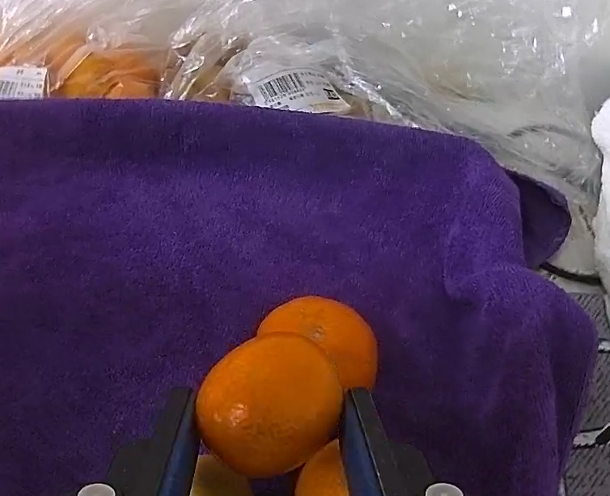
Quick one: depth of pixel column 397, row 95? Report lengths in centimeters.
25.1

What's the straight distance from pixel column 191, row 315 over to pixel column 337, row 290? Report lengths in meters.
0.057

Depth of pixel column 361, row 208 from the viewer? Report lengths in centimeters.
22.5

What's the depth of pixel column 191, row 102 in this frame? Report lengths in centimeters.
23.0

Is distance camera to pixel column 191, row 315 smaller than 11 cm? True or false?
false

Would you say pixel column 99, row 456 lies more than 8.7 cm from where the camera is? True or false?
true

